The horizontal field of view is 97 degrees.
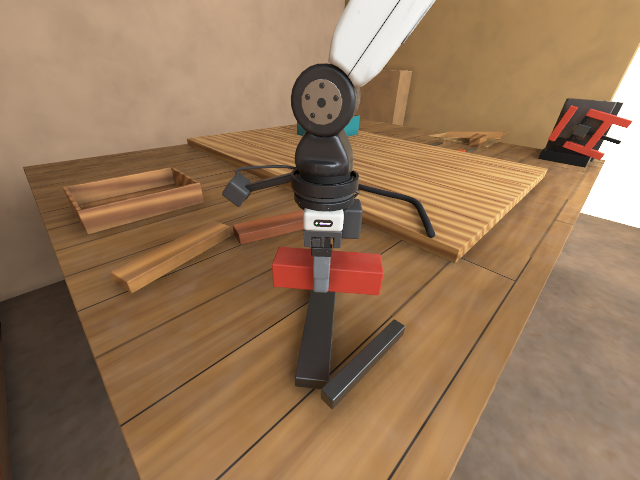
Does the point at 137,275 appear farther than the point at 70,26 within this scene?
No

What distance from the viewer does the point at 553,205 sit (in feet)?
2.72

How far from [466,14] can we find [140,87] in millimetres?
1973

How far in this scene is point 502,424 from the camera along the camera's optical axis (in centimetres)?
104.7

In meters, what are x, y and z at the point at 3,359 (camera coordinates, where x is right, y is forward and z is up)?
(-1.343, 1.204, -0.507)

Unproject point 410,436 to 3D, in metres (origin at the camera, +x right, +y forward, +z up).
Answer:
(0.094, 0.294, -0.203)

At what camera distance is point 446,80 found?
195.0 centimetres

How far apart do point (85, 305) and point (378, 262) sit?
445mm

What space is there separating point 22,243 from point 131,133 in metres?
0.79

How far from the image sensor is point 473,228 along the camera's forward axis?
2.034ft

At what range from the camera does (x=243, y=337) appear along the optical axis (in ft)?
1.29

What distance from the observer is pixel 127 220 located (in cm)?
65.1

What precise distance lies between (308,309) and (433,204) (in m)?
0.47

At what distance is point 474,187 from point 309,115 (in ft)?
2.52

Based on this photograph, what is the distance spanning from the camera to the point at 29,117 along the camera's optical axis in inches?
51.37

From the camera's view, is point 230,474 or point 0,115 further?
point 0,115

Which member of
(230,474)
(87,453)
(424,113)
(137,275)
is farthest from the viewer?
(424,113)

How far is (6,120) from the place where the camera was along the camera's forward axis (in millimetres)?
1260

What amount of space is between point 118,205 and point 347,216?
0.58 metres

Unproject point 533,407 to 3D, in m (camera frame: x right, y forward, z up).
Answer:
(0.830, 1.104, -0.652)

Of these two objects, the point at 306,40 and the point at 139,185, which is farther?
the point at 306,40

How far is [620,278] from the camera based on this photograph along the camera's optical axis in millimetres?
1835

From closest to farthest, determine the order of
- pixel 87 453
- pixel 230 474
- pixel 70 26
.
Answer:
pixel 230 474 < pixel 87 453 < pixel 70 26
